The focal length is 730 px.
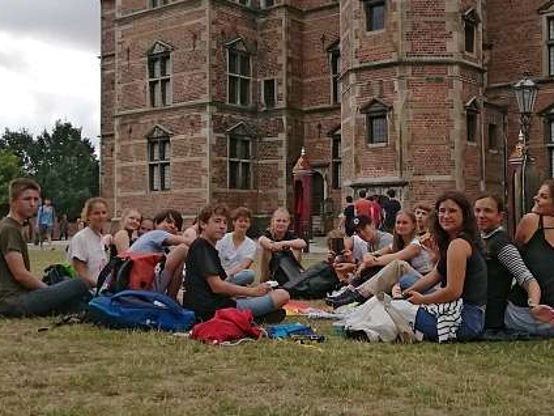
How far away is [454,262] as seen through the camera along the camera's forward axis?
6235mm

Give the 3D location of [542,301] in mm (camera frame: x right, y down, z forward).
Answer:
(2415, 850, 6525)

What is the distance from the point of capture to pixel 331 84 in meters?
28.4

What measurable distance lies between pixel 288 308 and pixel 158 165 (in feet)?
68.8

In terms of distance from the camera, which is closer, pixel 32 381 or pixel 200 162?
pixel 32 381

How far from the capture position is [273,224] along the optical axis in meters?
10.1

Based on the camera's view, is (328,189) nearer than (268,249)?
No

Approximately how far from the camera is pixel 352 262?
10.1 metres

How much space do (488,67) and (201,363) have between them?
22284 mm

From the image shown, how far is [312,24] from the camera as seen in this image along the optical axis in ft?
95.6

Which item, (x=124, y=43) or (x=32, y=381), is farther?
(x=124, y=43)

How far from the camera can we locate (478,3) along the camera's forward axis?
2310cm

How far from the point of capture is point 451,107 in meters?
21.7

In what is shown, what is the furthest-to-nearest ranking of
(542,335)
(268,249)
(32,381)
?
(268,249)
(542,335)
(32,381)

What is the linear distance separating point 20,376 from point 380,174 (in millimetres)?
17908

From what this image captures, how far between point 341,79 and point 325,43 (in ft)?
14.4

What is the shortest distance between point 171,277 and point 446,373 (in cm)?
417

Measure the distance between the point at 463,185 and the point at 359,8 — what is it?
21.6 ft

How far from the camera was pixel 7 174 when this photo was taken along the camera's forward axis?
2492 inches

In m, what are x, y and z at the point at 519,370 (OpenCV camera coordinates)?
(1.74, 1.17, 5.18)

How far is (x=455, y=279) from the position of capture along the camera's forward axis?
626cm

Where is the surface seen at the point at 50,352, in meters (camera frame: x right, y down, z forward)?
(-1.81, 1.15, 5.97)

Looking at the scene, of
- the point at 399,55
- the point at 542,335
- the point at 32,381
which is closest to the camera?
the point at 32,381
